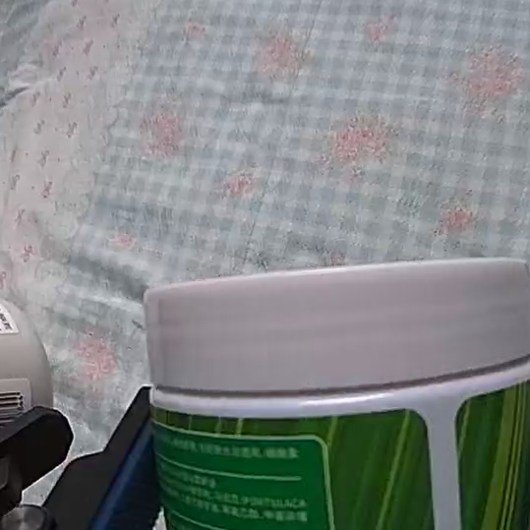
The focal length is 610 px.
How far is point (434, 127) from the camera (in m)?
0.422
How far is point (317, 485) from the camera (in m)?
0.071
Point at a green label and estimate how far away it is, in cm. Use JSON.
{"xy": [299, 525], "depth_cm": 7.3}
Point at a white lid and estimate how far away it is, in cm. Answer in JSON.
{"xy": [397, 321], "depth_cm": 7.3}
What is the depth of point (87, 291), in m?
0.460
